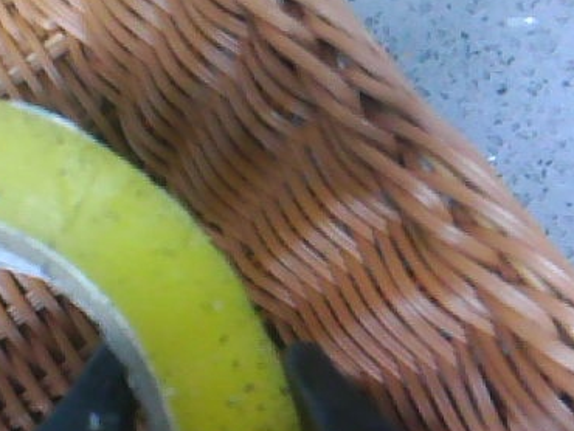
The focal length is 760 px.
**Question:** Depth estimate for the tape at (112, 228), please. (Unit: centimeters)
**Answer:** 9.6 cm.

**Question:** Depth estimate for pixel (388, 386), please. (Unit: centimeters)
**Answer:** It's about 16.0 cm away.

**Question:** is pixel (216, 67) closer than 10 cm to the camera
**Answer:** Nope.

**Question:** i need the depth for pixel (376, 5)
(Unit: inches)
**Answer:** Depth: 8.0 in.

